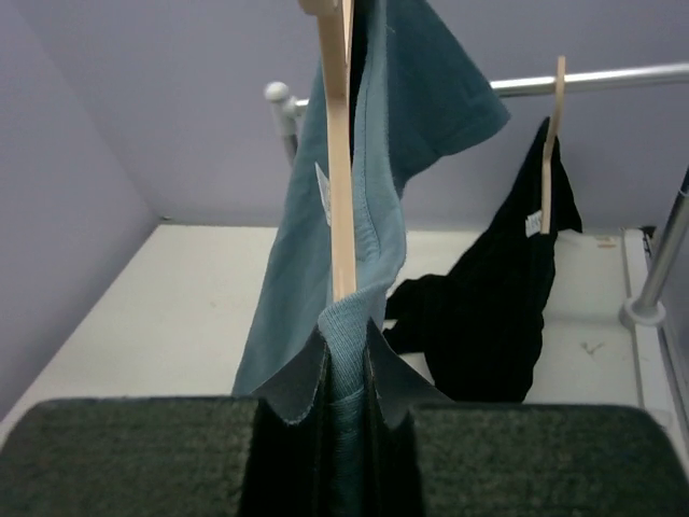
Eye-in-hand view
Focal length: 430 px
**The surface at (x=100, y=227) and the surface at (x=215, y=84): which one is nearer to the camera?**
surface at (x=215, y=84)

**What's the range from the camera to the surface at (x=57, y=119)? In centimetres, please.**
89.5

**Give the depth of the surface at (x=117, y=252) relative to the camera. In centimetres, please.**
106.2

